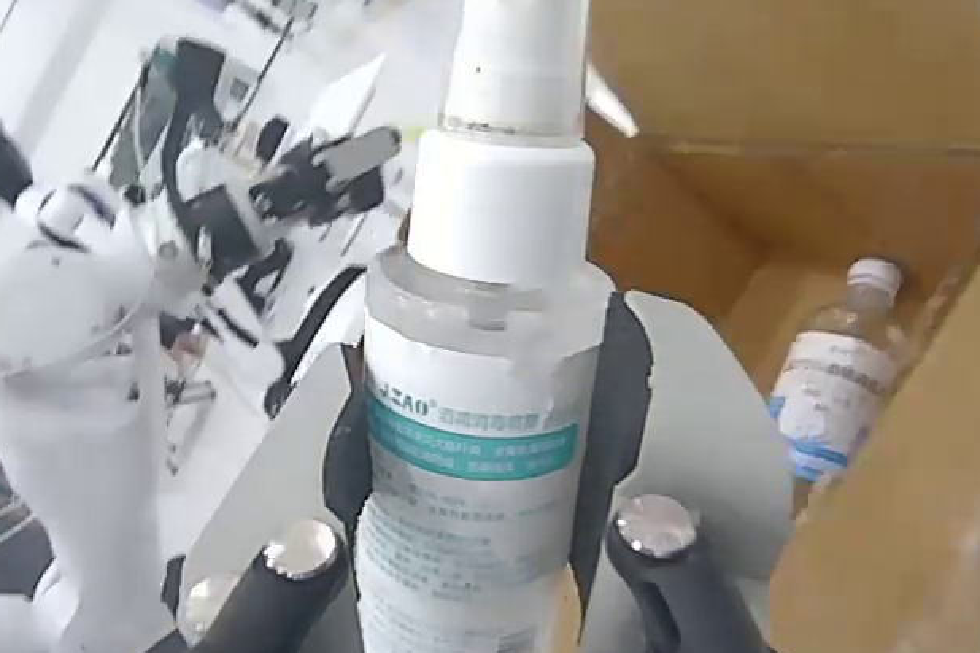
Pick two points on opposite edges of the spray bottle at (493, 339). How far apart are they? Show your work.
Real span ≈ 3.4 cm
Opposite edges: (367, 320), (596, 356)
Span in pixels = √((596 - 367)² + (356 - 320)²) = 232 px
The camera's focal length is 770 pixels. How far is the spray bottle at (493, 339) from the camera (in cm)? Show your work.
Depth = focal length · real span / span in pixels = 770 · 3.4 / 232 = 11.3 cm
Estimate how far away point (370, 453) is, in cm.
11.8
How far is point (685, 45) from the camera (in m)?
0.41
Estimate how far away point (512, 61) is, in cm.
10.0
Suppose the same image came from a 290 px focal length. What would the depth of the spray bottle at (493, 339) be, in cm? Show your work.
Depth = focal length · real span / span in pixels = 290 · 3.4 / 232 = 4.2 cm
